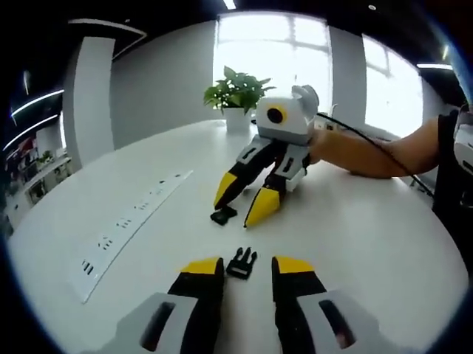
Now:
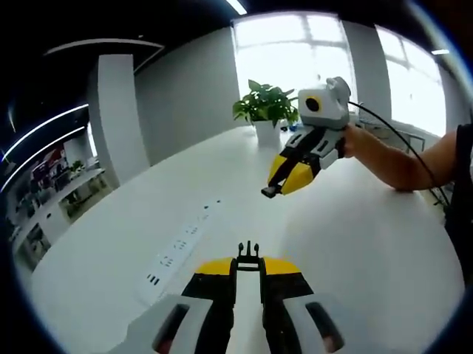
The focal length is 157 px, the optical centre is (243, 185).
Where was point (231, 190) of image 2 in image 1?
[192, 168]
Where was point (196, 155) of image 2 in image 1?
[160, 139]
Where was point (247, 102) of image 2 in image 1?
[219, 89]
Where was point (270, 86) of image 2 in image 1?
[246, 75]
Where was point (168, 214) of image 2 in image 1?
[118, 192]
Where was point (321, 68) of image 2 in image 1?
[300, 68]
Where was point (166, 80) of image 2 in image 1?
[143, 69]
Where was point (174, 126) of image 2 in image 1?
[143, 117]
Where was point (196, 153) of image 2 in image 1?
[161, 138]
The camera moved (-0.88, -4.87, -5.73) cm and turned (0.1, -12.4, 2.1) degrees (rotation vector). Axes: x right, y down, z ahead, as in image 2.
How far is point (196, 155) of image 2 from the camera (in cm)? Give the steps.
In image 1: (160, 139)
Lens distortion: too large to triangulate
Depth by eye: about 79.8 cm
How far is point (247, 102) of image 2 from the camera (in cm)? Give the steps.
In image 1: (219, 89)
Lens distortion: too large to triangulate
Depth by eye: about 79.5 cm
